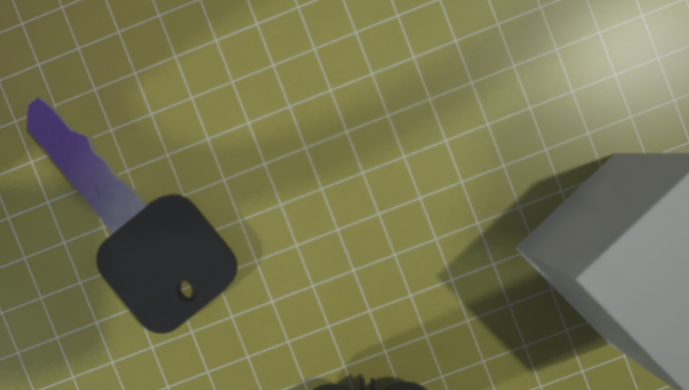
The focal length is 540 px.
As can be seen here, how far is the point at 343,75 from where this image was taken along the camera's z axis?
101 millimetres

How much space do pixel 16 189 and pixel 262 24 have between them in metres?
0.057

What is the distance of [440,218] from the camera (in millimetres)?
103

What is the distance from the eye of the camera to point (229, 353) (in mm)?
105

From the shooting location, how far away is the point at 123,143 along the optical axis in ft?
0.332

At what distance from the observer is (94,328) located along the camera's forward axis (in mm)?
104

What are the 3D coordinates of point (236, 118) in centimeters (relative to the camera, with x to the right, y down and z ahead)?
(-2.1, -1.5, 10.1)

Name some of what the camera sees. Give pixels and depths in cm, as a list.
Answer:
- cube (663, 266): 7.8 cm
- key (140, 231): 9.9 cm

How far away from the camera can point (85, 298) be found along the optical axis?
0.339 feet

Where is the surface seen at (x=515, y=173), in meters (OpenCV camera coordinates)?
(0.032, -0.004, 0.103)

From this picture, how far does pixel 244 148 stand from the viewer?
0.333ft

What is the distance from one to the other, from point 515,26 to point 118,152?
0.259 feet

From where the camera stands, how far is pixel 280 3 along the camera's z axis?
100 millimetres
